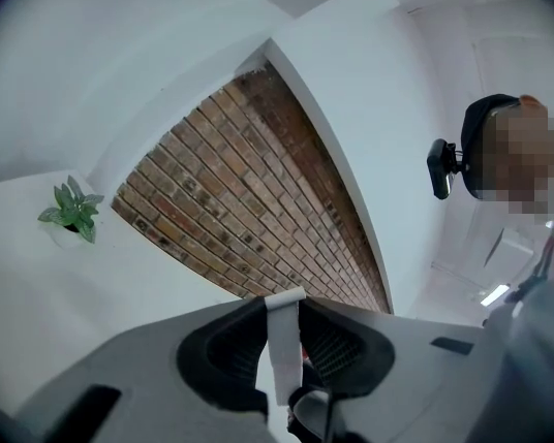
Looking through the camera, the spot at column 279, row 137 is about 58.2 cm away.
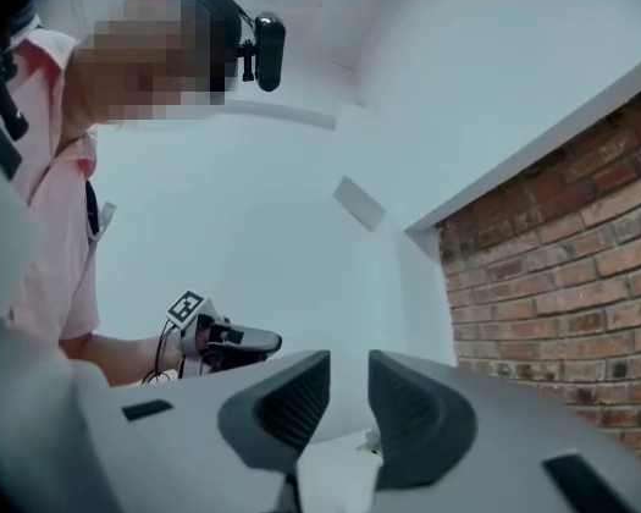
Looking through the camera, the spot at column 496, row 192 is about 38.9 cm away.
